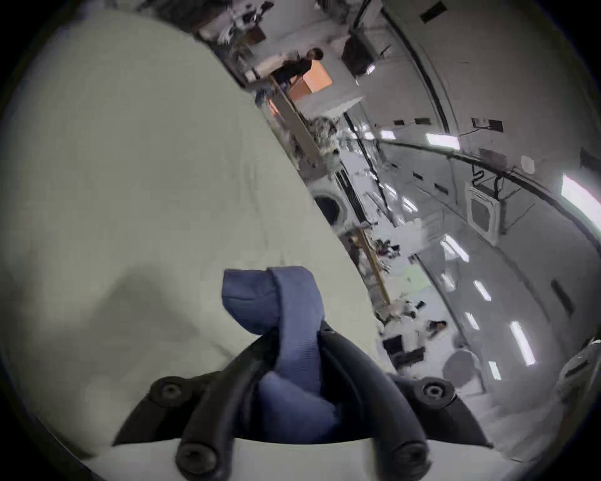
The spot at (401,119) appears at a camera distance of 6.08 metres.
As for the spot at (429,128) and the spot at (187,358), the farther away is the spot at (429,128).
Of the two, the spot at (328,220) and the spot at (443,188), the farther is the spot at (443,188).
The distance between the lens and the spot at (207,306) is 0.18 metres.
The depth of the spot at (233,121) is 0.43 metres.
